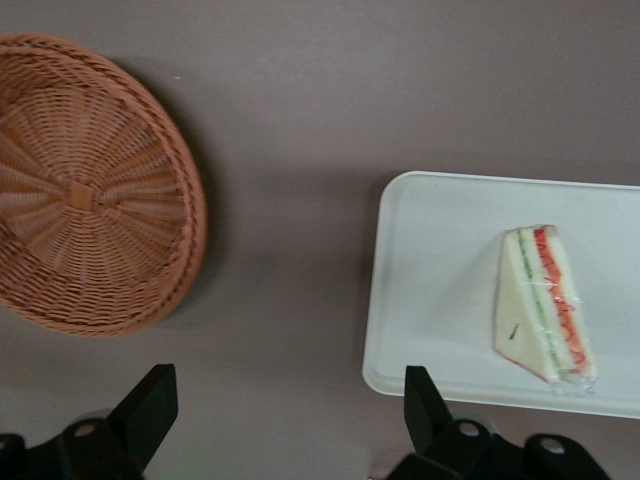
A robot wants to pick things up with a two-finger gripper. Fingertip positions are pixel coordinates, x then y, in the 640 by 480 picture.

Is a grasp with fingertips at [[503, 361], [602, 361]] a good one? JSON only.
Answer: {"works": true}

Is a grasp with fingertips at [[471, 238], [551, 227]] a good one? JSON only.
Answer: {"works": false, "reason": "slips"}

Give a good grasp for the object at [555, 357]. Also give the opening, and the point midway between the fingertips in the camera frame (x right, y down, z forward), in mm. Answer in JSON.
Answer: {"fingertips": [[506, 366], [601, 355]], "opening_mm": 77, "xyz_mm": [200, 100, 334]}

